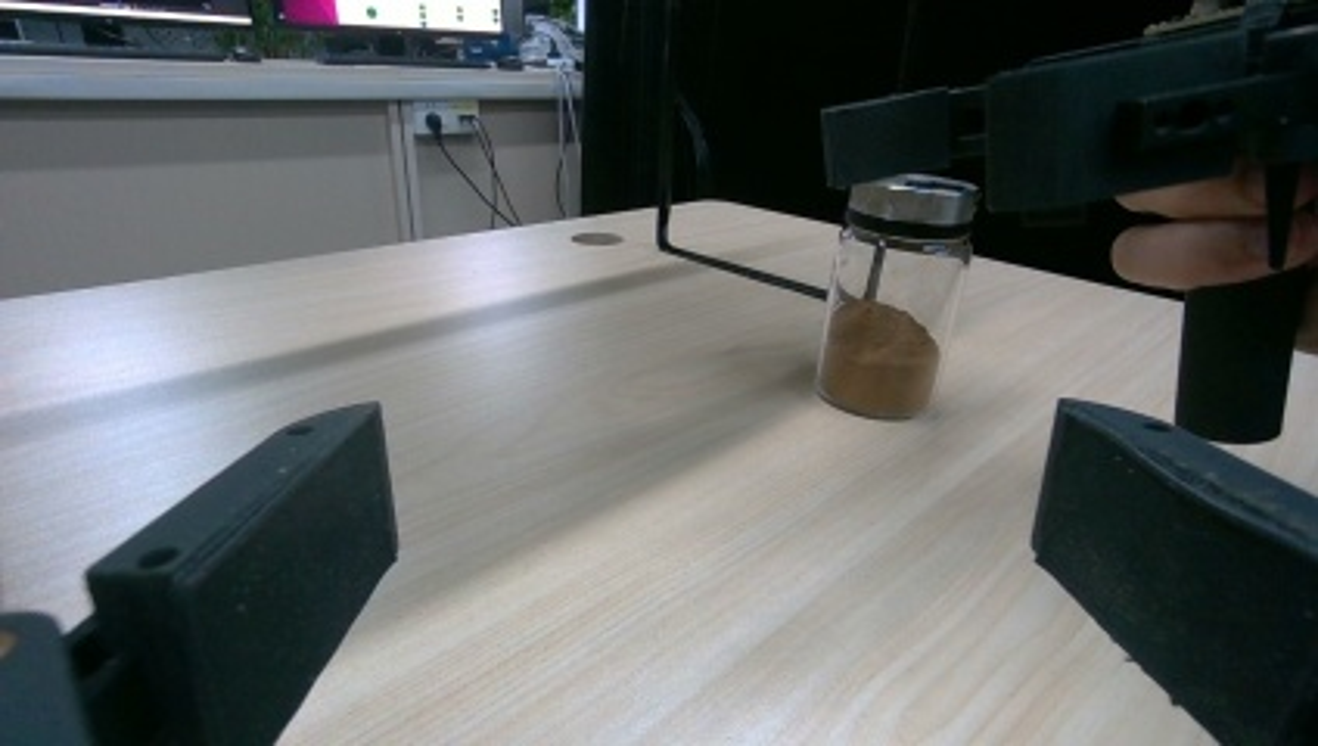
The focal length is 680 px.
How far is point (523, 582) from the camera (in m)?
0.212
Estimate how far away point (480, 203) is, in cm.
183.6
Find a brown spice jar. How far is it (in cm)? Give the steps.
Position in the image: (881, 352)
Edges: (867, 416), (891, 306)
Span in pixels = √((891 - 867)² + (416 - 306)²) = 113 px
Physical span ≈ 5.4 cm
Depth = focal length · physical span / span in pixels = 680 · 5.4 / 113 = 32.5 cm
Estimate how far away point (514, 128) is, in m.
1.834
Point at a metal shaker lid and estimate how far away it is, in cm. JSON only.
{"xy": [918, 200], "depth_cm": 28.0}
